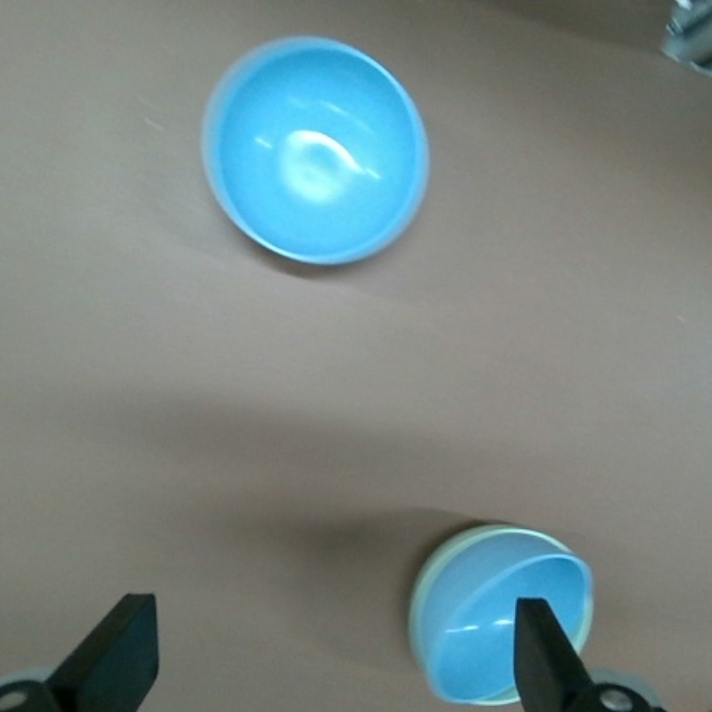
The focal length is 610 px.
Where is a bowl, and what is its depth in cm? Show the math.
Location: (314, 139)
Opposite edges: (202, 150), (427, 150)
Span in pixels = 427 - 202 = 225 px
Physical span ≈ 14.1 cm
Depth = focal length * physical span / span in pixels = 610 * 14.1 / 225 = 38.2 cm
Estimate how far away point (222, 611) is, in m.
0.45
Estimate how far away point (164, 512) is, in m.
0.43
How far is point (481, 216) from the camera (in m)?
0.45
